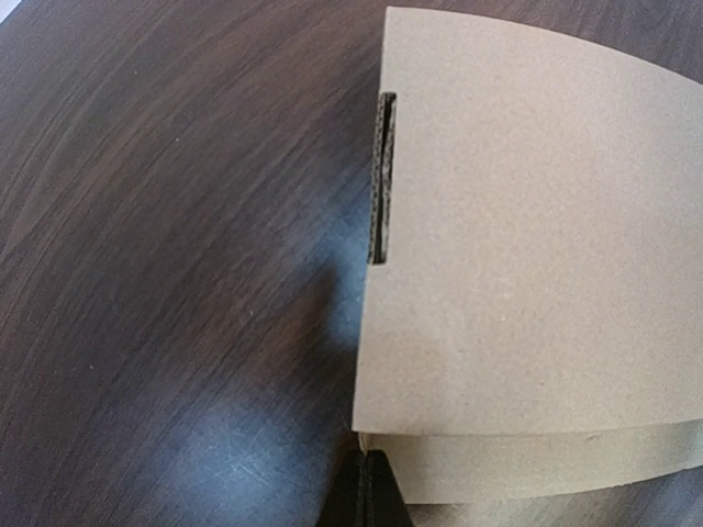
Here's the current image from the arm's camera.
The z-distance from the camera to point (95,172) is 12.9 cm.
Along the camera's viewing axis, point (343,275) is 12.1 cm out.
The picture puts point (265,355) at a depth of 11.6 cm.
